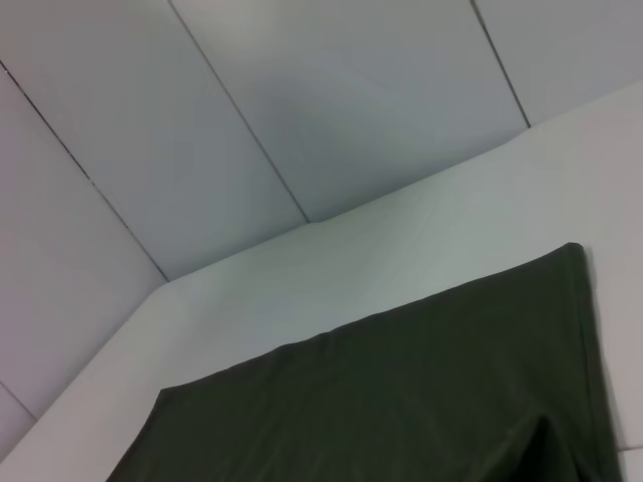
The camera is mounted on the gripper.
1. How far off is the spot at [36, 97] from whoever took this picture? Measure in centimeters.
112.9 centimeters
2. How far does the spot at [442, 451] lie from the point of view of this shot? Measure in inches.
16.9 inches
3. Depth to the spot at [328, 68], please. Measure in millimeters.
885 millimeters
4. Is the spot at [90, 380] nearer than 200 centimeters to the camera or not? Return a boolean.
true
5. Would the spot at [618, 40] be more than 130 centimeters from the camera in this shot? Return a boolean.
false
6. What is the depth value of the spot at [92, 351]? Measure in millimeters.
1112 millimeters
